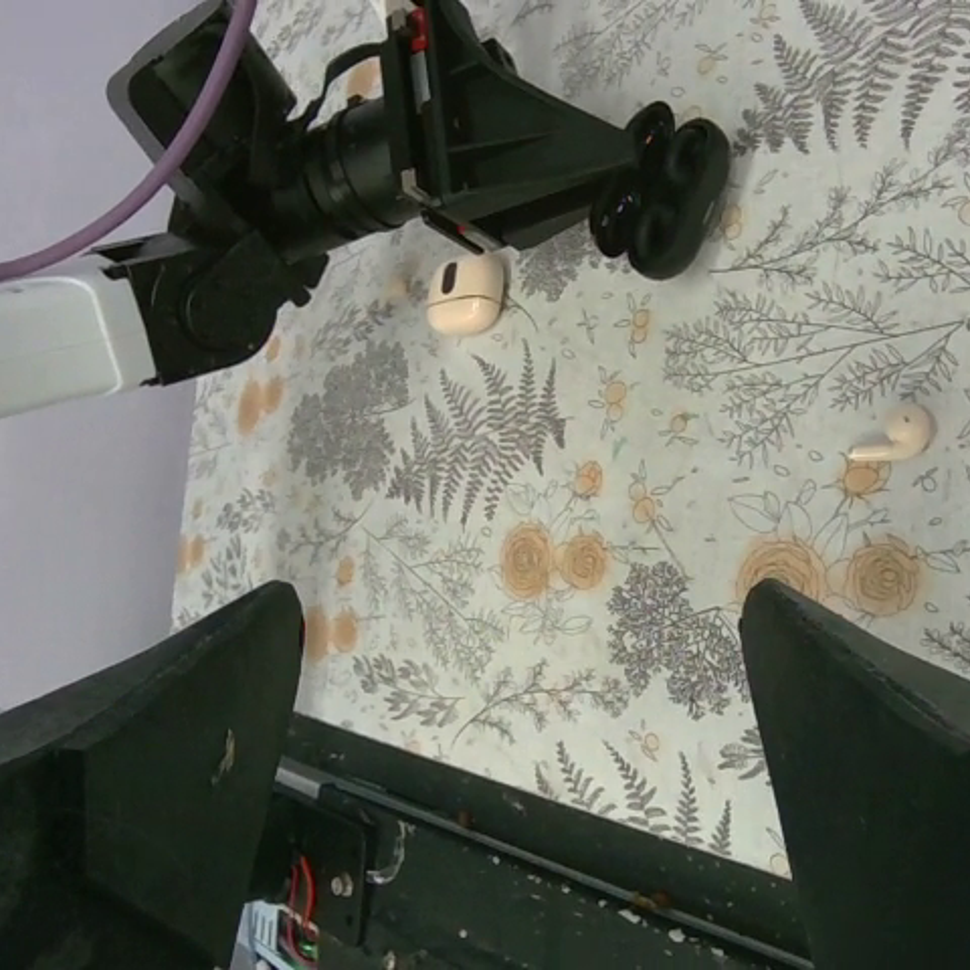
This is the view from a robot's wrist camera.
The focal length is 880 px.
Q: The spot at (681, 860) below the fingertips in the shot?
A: Yes.
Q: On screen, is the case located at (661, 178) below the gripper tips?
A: No.
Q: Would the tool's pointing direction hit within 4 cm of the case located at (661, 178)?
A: no
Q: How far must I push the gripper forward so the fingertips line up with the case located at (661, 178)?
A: I'd say 10.0 in.
